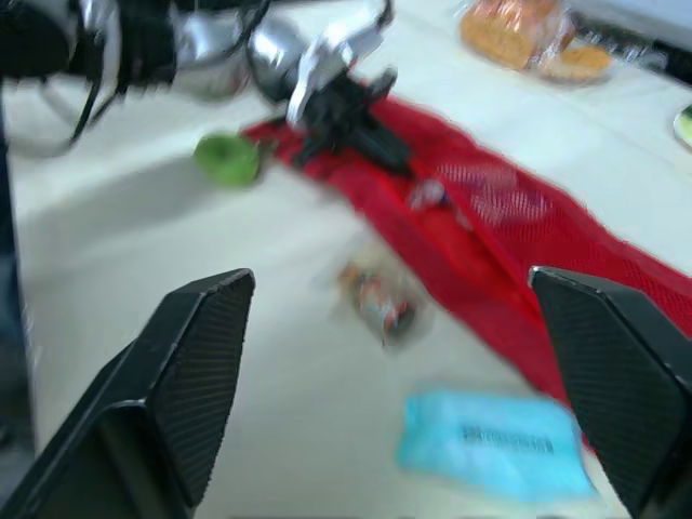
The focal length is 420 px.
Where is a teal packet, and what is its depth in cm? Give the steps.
Position in the image: (515, 448)
Edges: (495, 494), (502, 397)
Size in the image = √((502 − 495)² + (494 − 397)²) = 97 px
Actual size ≈ 4.9 cm
Distance from the camera = focal length × actual size ÷ size in the image = 420 × 4.9 ÷ 97 = 21.2 cm
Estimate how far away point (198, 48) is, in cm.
33.7
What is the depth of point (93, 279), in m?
0.301
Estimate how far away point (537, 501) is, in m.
0.214
